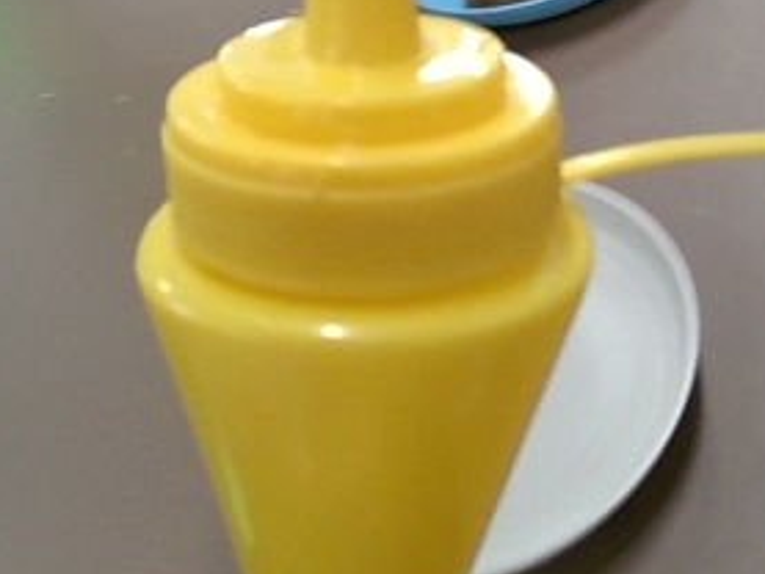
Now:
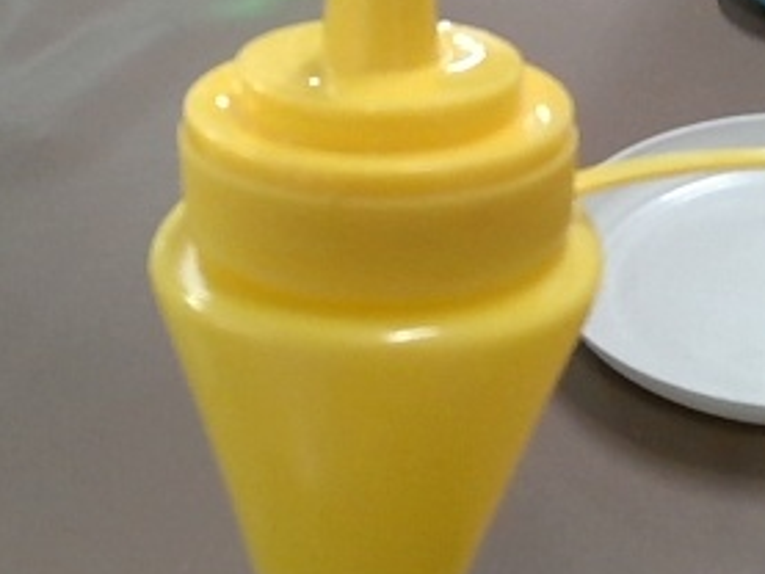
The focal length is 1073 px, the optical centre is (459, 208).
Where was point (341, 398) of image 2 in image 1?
moved
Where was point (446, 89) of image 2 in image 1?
moved
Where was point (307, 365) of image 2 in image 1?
moved
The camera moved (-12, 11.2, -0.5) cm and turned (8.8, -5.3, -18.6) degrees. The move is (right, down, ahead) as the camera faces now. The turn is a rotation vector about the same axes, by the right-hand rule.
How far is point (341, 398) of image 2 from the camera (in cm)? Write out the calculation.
Same point in image 1: it moved, so can't triangulate
Depth by eye ~ 9.5 cm
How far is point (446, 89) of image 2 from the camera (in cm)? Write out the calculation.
Same point in image 1: it moved, so can't triangulate
Depth by eye ~ 9.6 cm
